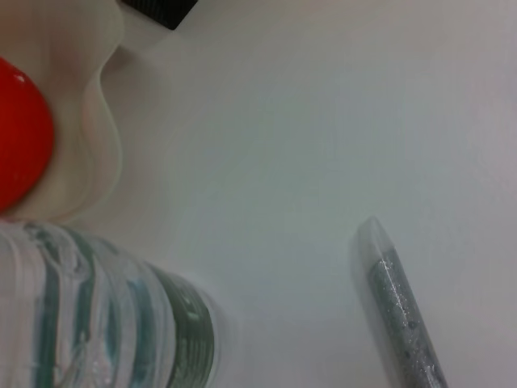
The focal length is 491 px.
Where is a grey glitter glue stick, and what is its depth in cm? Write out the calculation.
Position in the image: (401, 319)
Edges: (380, 313), (414, 300)
Span in the image = sqrt((414 - 380)^2 + (313 - 300)^2) = 36 px
Real span: about 1.5 cm
Depth = focal length * real span / span in the image = 491 * 1.5 / 36 = 20.5 cm
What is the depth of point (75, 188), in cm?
24.0
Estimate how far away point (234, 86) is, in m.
0.251
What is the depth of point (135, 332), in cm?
11.6
